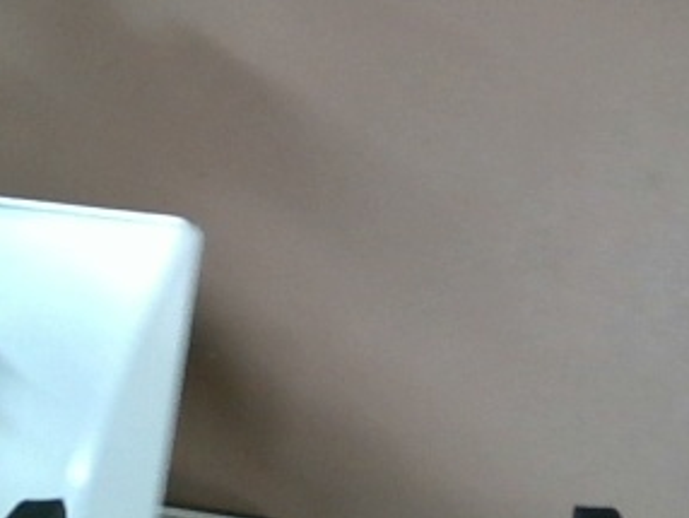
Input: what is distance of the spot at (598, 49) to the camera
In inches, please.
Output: 18.8 inches.
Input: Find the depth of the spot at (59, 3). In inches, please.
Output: 21.0 inches.
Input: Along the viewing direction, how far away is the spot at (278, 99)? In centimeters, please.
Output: 50.7 centimeters.
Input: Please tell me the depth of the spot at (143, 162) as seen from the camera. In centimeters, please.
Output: 51.8 centimeters.
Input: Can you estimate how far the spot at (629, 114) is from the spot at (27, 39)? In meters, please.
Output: 0.340 meters.
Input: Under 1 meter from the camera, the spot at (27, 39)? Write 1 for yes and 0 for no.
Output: 1
